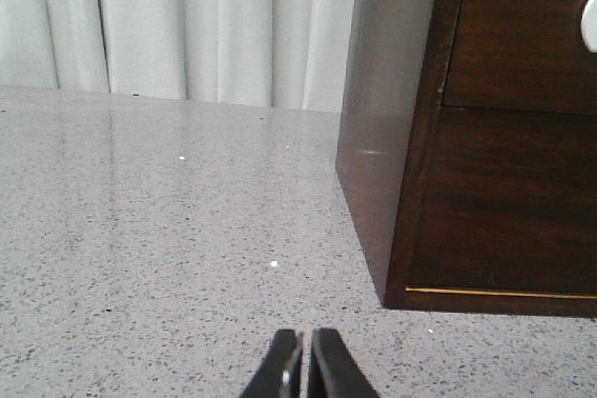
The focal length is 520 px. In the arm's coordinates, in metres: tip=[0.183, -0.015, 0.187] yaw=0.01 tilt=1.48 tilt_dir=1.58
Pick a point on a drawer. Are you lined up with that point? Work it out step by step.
Drawer: at (530, 45)
Where the gripper would land if it went straight down: below the image
Error right in the image ≈ 0.098 m
Error up in the image ≈ 0.159 m
Image right, in the arm's axes = (cos(yaw), sin(yaw)) = (cos(0.01), sin(0.01)) = (1.000, 0.010)
Image up, in the arm's axes = (-sin(yaw), cos(yaw)) = (-0.010, 1.000)
Move = error right * image right + error up * image up = 0.098 * (1.000, 0.010) + 0.159 * (-0.010, 1.000) = (0.096, 0.160) m
New position = tip + move = (0.183, -0.015) + (0.096, 0.160) = (0.279, 0.145) m
Distance to move = sqrt(0.096^2 + 0.160^2) = 0.187 m
Lined up (within 0.02 m)? 0.187 >= 0.02, so no
